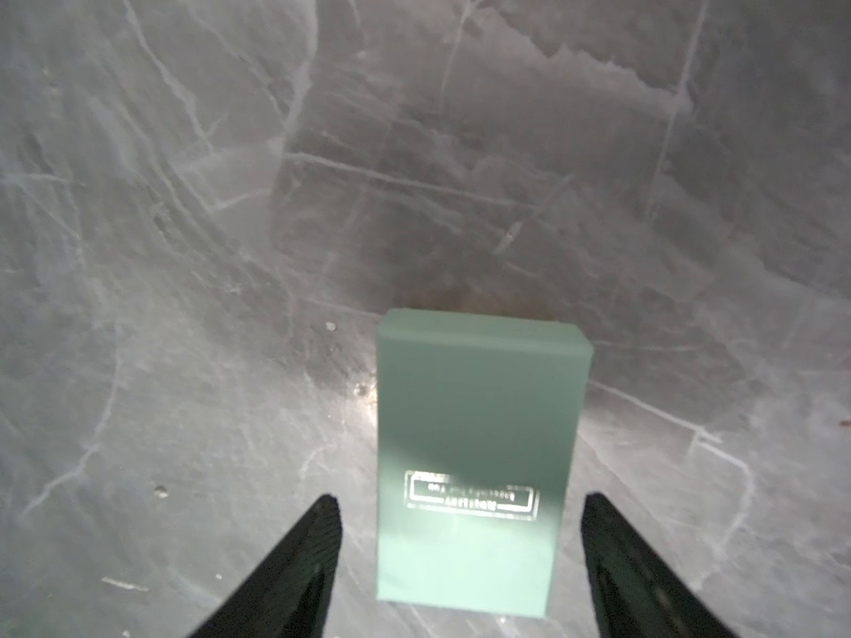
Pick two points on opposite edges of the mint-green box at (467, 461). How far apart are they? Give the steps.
Real size ≈ 4.9 cm
Edge pixels: (377, 453), (569, 472)
Apparent size = √((569 - 377)² + (472 - 453)²) = 193 px
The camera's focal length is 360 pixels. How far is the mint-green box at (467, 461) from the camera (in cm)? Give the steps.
Depth = focal length · real size / apparent size = 360 · 4.9 / 193 = 9.1 cm
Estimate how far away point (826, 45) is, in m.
0.089
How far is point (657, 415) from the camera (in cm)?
11.7
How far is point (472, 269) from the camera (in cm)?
10.7
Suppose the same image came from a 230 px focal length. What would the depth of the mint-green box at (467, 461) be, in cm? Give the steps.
Depth = focal length · real size / apparent size = 230 · 4.9 / 193 = 5.8 cm
